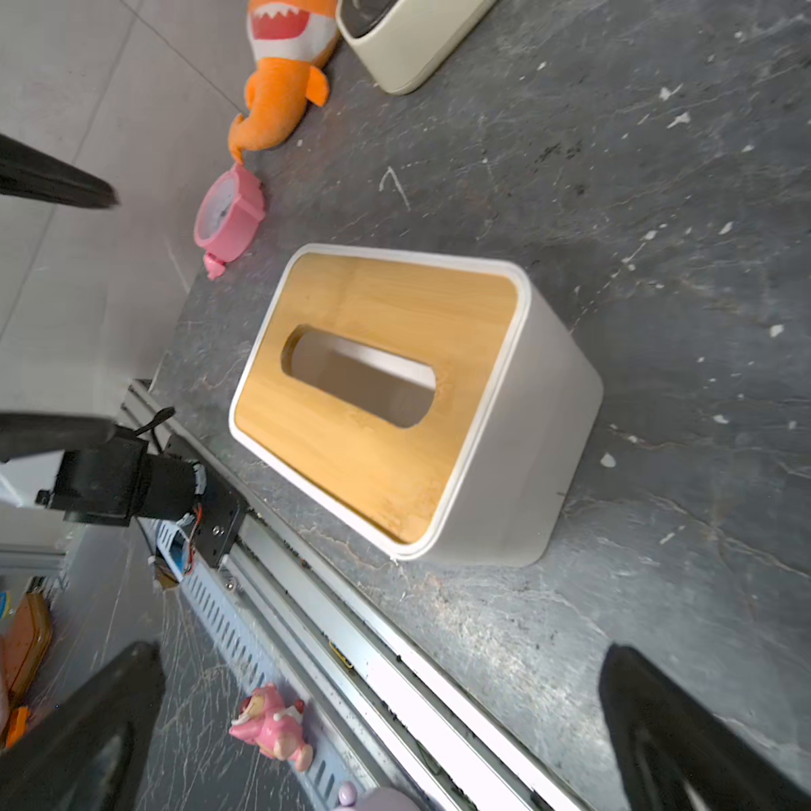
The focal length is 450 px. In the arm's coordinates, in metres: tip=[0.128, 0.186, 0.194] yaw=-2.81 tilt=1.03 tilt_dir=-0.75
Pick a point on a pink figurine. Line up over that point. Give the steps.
Pink figurine: at (269, 724)
Going straight down, the gripper lands at: (618, 635)
Offset right in the picture: about -0.226 m
Offset up in the picture: about -0.057 m
Picture right, in the arm's axes = (cos(yaw), sin(yaw)) = (cos(-2.81), sin(-2.81)) = (-0.946, -0.326)
Picture up, in the arm's axes = (-sin(yaw), cos(yaw)) = (0.326, -0.946)
Move = offset right * picture right + offset up * picture up = -0.226 * (-0.946, -0.326) + (-0.057) * (0.326, -0.946) = (0.195, 0.128) m
Target = tip + move = (0.128, 0.186) + (0.195, 0.128) = (0.323, 0.314) m
Distance to move = sqrt(0.195^2 + 0.128^2) = 0.233 m
Lined up to begin with (within 0.02 m)? 0.233 >= 0.02, so no
